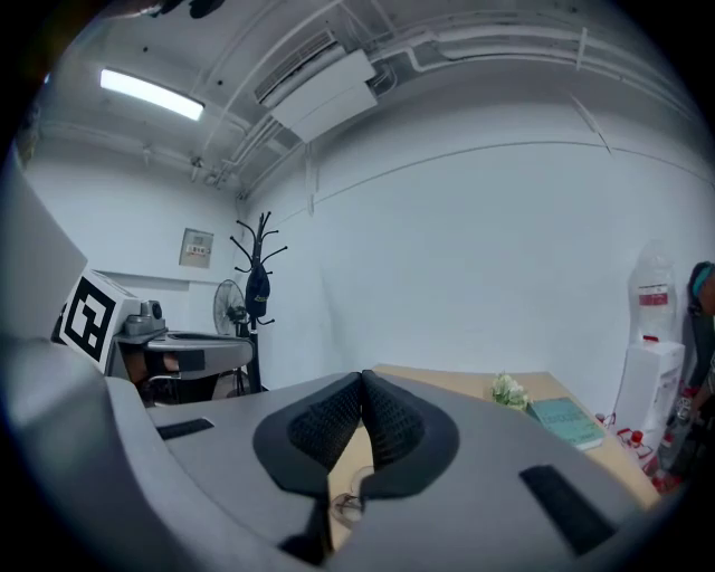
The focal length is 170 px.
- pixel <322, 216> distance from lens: 1664 millimetres
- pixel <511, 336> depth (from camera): 758 millimetres
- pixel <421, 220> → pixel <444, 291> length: 516 millimetres
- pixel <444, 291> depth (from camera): 1001 millimetres
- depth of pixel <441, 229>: 1032 millimetres
